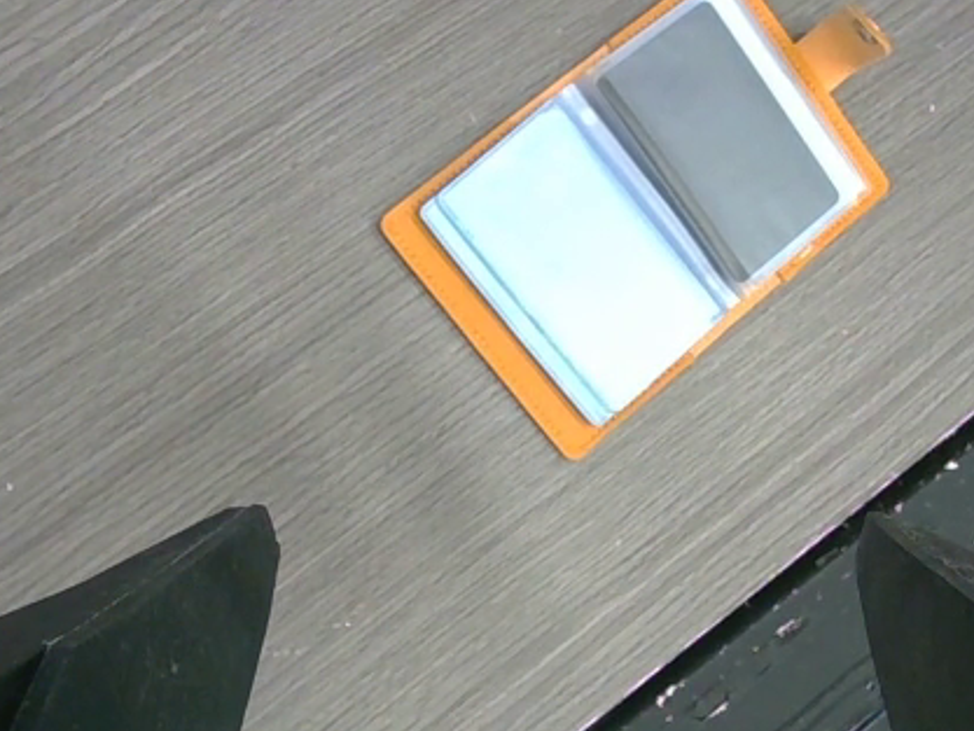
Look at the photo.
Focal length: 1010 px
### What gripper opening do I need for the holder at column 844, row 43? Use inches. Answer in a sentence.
The span of the holder at column 844, row 43 from edge to edge is 4.0 in.

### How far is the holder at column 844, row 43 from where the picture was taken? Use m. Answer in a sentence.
Measured from the camera, the holder at column 844, row 43 is 0.360 m away.

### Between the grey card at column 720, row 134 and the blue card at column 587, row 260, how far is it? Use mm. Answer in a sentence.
Going straight from the blue card at column 587, row 260 to the grey card at column 720, row 134 covers 65 mm.

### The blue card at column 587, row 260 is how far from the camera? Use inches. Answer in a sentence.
The estimated depth of the blue card at column 587, row 260 from the camera is 13.5 in.

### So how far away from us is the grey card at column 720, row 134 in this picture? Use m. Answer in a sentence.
From the viewpoint of this photo, the grey card at column 720, row 134 is 0.350 m away.

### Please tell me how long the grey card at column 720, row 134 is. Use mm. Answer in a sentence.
The physical length of the grey card at column 720, row 134 comes to roughly 87 mm.

